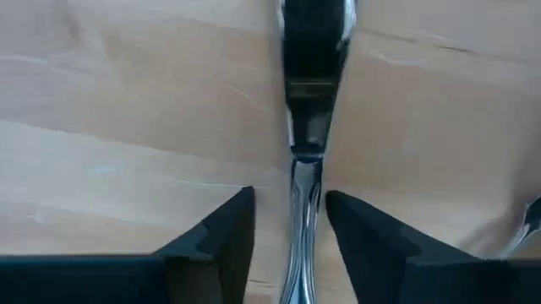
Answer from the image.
Am I, at my fingertips, closer than 20 mm to the silver utensil at pixel (306, 127)?
(1) No (2) Yes
Answer: (1)
